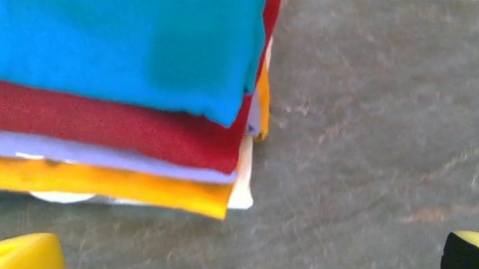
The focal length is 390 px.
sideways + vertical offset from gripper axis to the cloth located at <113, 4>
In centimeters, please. Left by 6.7 cm, up by 3.4 cm
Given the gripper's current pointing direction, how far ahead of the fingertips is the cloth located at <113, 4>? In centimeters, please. 12.8 cm
